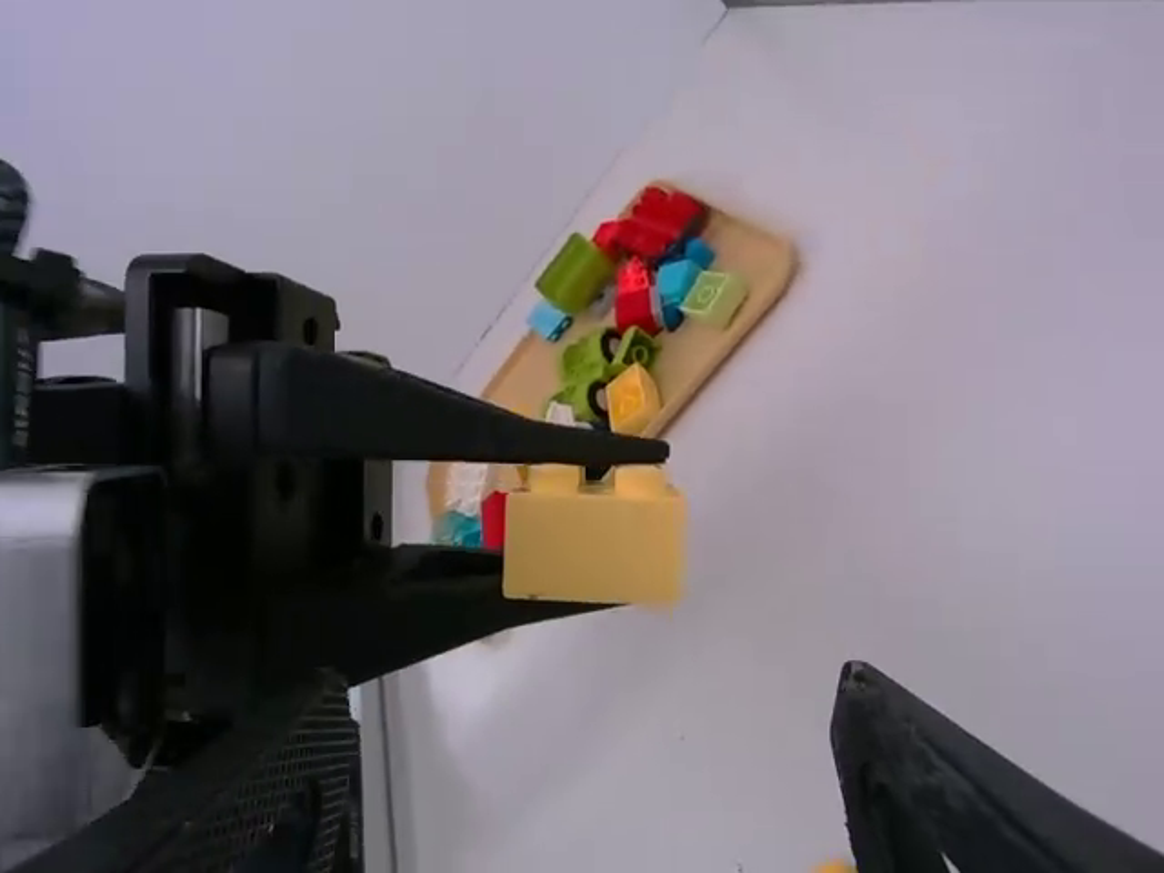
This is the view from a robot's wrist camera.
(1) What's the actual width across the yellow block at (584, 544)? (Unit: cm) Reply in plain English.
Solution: The span of the yellow block at (584, 544) from edge to edge is 2.2 cm.
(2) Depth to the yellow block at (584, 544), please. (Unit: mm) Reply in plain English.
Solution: The yellow block at (584, 544) appears at a camera distance of 132 mm.
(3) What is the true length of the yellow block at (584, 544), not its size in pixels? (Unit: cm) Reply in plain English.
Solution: From one end to the other, the yellow block at (584, 544) is roughly 3.3 cm.
